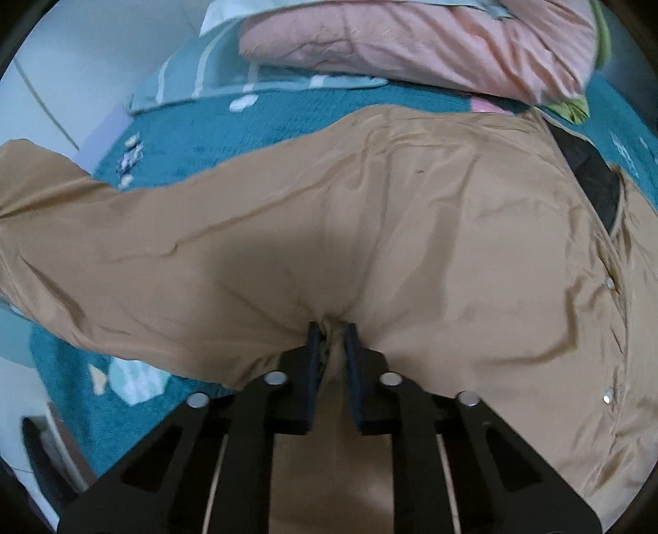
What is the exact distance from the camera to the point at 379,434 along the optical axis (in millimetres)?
66

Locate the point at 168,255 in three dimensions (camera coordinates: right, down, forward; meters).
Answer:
(-0.116, -0.009, 0.158)

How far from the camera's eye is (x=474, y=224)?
0.447 feet

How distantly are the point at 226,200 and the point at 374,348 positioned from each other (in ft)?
0.461

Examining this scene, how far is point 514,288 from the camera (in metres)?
0.117

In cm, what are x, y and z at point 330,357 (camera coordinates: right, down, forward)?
(0.1, 4.3, 11.4)

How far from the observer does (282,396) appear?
0.243 ft

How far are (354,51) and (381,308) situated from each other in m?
0.277

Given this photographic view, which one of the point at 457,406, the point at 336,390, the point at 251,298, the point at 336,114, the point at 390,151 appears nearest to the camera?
the point at 457,406

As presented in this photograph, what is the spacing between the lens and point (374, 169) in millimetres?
159

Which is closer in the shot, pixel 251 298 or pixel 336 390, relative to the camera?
pixel 336 390

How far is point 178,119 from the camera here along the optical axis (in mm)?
323

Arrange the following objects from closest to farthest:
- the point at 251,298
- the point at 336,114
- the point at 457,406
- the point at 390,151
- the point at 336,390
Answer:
the point at 457,406 < the point at 336,390 < the point at 251,298 < the point at 390,151 < the point at 336,114

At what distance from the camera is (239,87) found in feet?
0.990

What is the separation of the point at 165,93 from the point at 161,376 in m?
0.487

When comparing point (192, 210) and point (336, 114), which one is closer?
point (192, 210)

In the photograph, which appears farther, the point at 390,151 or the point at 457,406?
the point at 390,151

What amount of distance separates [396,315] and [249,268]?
87 millimetres

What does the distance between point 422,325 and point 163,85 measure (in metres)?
0.566

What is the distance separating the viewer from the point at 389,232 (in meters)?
0.138

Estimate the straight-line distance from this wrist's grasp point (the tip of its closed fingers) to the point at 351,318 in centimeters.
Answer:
1.7

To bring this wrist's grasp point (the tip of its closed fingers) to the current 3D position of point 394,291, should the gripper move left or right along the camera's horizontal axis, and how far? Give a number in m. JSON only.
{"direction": "right", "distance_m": 0.032}

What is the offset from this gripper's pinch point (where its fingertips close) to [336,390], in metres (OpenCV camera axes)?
(0.003, 0.022, -0.019)

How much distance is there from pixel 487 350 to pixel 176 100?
56.0cm

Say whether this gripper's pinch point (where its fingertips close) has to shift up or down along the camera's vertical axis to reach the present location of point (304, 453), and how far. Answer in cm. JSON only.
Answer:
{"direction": "down", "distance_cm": 5.5}

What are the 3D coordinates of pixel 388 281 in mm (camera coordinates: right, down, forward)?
(31, 7, 126)

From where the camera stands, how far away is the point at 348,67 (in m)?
0.233
